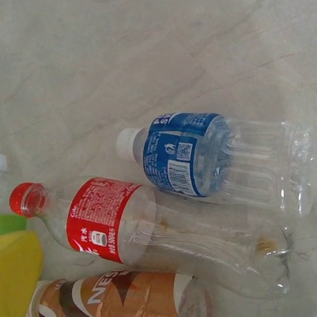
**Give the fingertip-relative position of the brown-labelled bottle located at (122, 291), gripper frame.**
Head 1.9 inches to the left, 5.0 inches down and 3.0 inches forward.

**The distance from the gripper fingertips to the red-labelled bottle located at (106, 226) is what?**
My estimate: 5.8 inches.

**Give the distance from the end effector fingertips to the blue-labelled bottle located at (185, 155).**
4.8 inches in a straight line.

